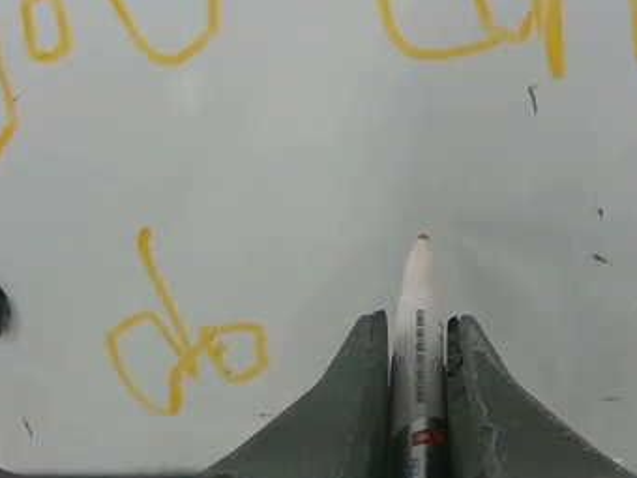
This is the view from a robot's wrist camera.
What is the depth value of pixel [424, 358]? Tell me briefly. The range from the camera to pixel [424, 358] is 121 millimeters.
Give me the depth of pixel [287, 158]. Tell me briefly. Pixel [287, 158] sits 231 millimeters from the camera.
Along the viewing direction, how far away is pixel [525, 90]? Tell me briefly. The distance from the camera to pixel [525, 90] is 209 millimeters.
